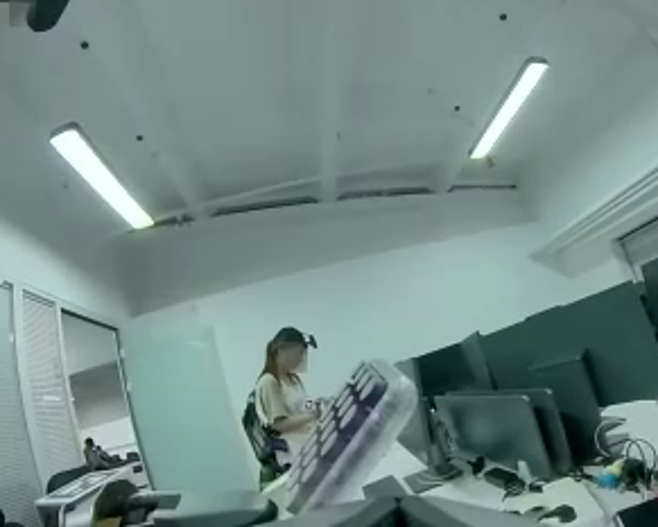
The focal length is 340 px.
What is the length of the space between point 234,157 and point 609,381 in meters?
3.613

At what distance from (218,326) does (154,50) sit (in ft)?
8.145

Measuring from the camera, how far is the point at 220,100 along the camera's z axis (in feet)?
9.425

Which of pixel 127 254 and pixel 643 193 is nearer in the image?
pixel 643 193

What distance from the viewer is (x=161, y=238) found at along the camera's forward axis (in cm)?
395.2

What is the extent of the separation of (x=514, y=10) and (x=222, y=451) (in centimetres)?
453.9

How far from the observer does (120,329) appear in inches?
130.01

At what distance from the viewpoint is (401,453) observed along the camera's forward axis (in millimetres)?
1459

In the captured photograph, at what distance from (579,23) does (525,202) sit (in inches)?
102.66

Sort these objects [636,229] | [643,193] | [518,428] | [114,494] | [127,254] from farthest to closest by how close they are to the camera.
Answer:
[127,254], [636,229], [643,193], [518,428], [114,494]

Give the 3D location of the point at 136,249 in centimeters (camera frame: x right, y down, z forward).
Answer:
(-221.2, -20.1, 388.5)

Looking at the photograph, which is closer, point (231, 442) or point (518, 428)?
point (518, 428)

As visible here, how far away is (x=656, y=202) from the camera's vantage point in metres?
2.374

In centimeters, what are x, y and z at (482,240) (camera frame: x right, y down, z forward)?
(192.0, -33.0, 405.6)

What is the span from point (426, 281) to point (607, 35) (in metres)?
3.089

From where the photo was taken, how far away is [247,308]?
360.7cm

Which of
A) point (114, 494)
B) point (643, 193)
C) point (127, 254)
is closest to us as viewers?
point (114, 494)

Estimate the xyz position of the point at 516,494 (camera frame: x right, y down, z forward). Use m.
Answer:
(0.448, 0.568, 0.638)

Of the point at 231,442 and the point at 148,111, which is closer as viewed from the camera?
the point at 148,111

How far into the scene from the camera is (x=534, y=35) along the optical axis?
2.320 m

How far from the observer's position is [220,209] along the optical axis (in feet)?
13.514

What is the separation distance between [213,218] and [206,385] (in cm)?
190.2

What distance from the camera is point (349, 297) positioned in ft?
12.077
